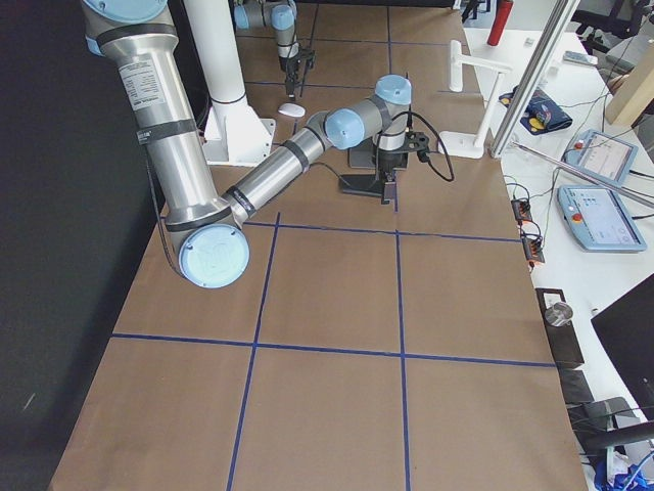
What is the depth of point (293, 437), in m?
0.897
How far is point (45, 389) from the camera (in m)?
0.940
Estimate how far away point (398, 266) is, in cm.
116.4
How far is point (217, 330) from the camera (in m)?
1.049
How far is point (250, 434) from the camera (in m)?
0.900
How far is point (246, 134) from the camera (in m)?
1.374
